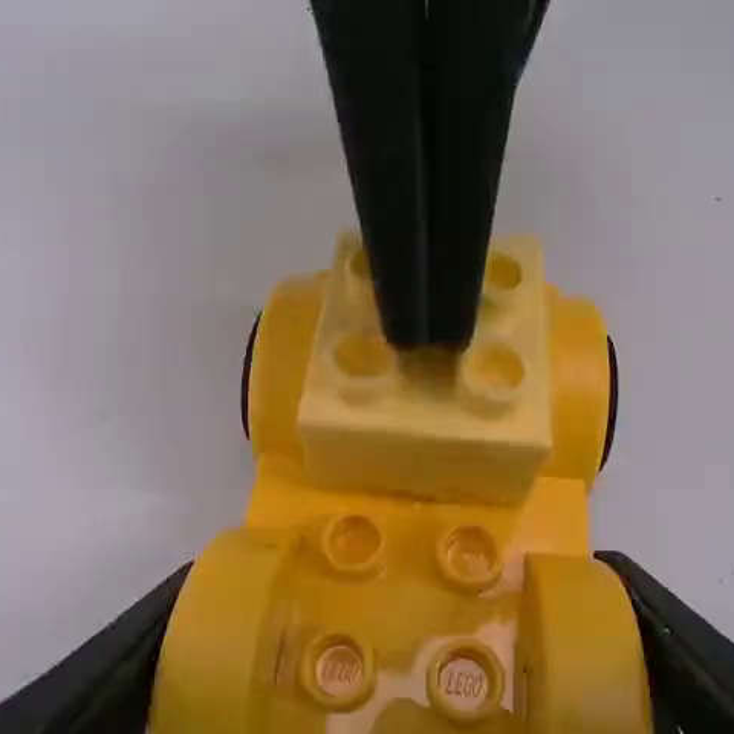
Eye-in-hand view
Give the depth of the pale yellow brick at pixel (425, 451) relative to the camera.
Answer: That's 76 millimeters.
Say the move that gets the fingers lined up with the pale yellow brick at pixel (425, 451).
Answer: 3 millimeters right and 30 millimeters up should do it.
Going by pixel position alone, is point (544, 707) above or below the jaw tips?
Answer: Point (544, 707) appears below the jaw tips in the photo.
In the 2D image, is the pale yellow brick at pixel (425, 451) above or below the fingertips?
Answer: The pale yellow brick at pixel (425, 451) appears above the fingertips in the 2D image.
